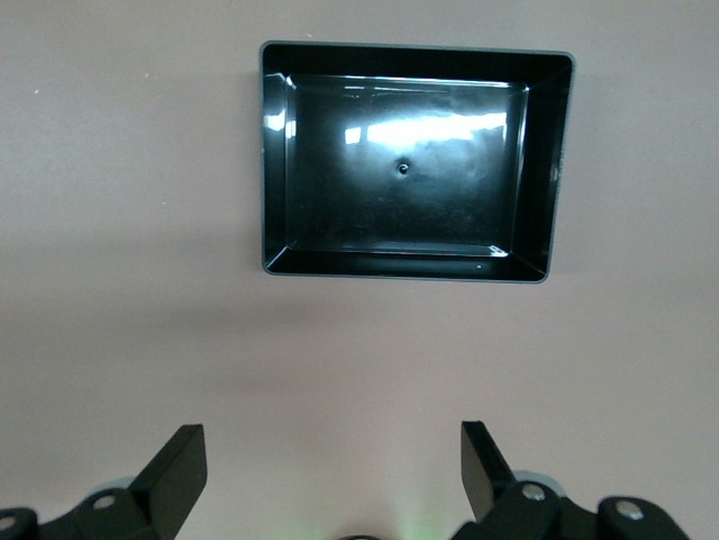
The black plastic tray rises 7 centimetres from the tabletop.
